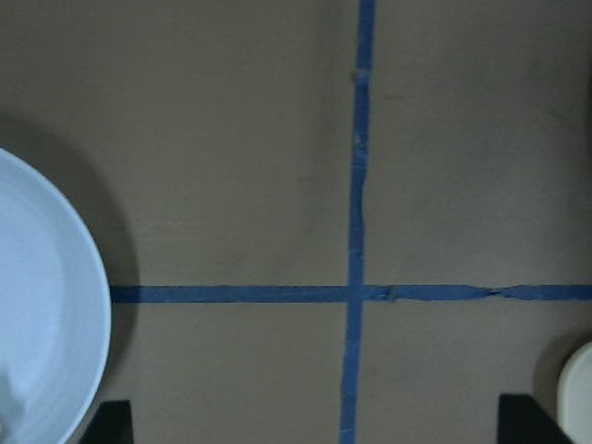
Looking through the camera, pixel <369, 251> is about 15 inches away.
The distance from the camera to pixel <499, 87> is 15 inches.
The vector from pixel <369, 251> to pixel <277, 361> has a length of 3 inches.
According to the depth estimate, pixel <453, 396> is 15 inches from the camera.
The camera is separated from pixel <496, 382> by 16 inches.
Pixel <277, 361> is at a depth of 14 inches.
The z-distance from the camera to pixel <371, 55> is 14 inches.
